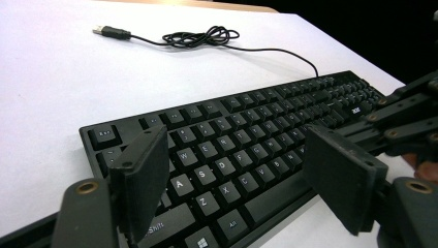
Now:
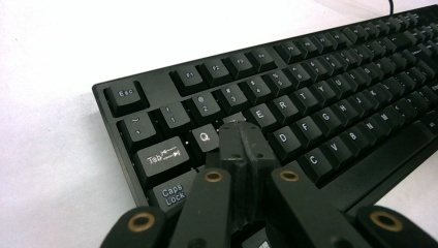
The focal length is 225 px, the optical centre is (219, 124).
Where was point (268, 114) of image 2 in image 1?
[211, 148]
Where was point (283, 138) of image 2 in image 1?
[222, 166]
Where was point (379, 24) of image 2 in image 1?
[303, 84]
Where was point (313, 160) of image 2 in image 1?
[244, 181]
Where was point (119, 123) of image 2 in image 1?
[98, 155]
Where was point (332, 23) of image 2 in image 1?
[272, 83]
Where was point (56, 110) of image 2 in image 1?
[47, 147]
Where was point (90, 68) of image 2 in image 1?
[76, 116]
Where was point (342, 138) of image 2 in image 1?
[268, 165]
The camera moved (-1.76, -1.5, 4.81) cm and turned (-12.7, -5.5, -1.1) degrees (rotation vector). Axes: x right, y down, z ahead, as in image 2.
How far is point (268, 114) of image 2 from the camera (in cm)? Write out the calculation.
Same point in image 1: (211, 148)
Lens distortion: small
Corrected for the turn = (211, 148) rotated by (12.7, 5.5, 1.1) degrees = (233, 98)
Shift in x = 233 - 268 = -35 px
Pixels from centre = 233 - 219 = 14 px
Depth = (focal length · move right - pixels from centre · move ahead) / shift = (225 · (-1.76) - 14 · 4.81) / (-35) = (-396 - 67.34) / (-35) = -463.34 / (-35) = 13.2 cm
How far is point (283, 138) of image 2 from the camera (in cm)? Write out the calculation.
Same point in image 1: (222, 166)
Lens distortion: small
Corrected for the turn = (222, 166) rotated by (12.7, 5.5, 1.1) degrees = (243, 116)
Shift in x = 243 - 283 = -40 px
Pixels from centre = 243 - 219 = 24 px
Depth = (focal length · move right - pixels from centre · move ahead) / shift = (225 · (-1.76) - 24 · 4.81) / (-40) = (-396 - 115.44) / (-40) = -511.44 / (-40) = 12.8 cm
